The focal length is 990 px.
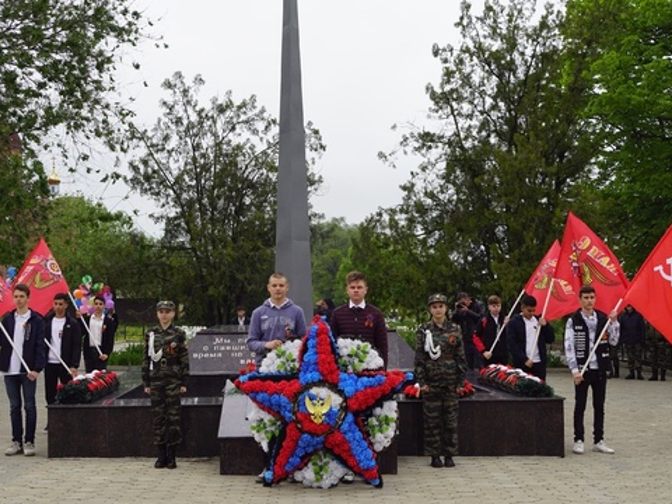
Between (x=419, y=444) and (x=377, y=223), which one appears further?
(x=377, y=223)

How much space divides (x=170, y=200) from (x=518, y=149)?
11.9 meters

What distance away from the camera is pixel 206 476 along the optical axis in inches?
390

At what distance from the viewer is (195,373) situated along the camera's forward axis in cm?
1470

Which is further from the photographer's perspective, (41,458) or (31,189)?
(31,189)

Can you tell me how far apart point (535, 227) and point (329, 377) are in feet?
64.6

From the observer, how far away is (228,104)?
33.2 meters

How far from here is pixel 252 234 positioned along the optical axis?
3255cm

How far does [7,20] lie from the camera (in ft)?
73.8

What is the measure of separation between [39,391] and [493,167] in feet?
48.5

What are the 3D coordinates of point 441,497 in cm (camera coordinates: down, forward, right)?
(217, 879, 93)

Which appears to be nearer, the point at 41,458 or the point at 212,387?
the point at 41,458

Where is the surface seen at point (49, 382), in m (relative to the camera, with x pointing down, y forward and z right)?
(1.73, 12.97, -3.79)

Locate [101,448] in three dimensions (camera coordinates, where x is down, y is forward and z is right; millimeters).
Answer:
(2243, 11197, -2673)

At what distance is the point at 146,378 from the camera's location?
10.5 metres

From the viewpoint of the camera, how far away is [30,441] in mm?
11455

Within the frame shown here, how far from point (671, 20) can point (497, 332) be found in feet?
46.5

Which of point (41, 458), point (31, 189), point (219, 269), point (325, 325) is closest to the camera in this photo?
point (325, 325)

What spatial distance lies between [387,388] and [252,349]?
5.26 feet

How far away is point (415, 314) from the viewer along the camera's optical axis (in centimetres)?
3143

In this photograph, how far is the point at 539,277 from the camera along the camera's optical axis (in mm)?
15877

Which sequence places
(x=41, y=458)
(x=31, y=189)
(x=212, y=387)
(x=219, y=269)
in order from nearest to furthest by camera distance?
(x=41, y=458), (x=212, y=387), (x=31, y=189), (x=219, y=269)

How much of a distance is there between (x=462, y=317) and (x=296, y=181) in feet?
11.7
